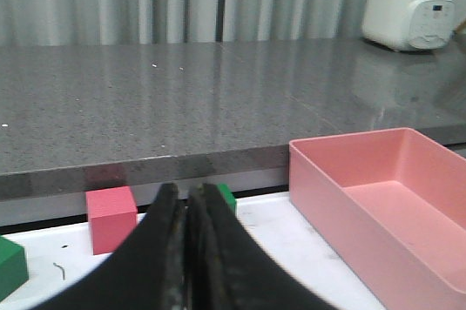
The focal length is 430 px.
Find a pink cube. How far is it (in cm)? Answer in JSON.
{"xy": [111, 206], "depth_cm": 55.6}
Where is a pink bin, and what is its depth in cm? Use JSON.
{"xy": [385, 193], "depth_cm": 72.7}
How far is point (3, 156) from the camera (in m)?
0.592
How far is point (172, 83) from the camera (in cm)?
90.1
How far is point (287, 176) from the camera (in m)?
0.703
